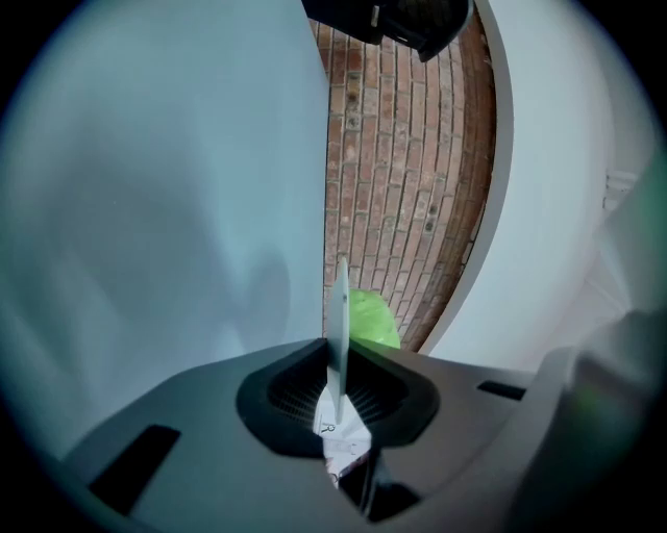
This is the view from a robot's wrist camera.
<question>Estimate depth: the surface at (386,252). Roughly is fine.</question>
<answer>Its depth is about 65 cm.</answer>
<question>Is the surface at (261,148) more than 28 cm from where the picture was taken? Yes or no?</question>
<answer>No</answer>
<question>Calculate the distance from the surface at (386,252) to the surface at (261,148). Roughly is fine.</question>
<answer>My estimate is 60 cm.</answer>
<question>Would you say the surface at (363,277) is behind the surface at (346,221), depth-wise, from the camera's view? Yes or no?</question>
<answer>Yes</answer>
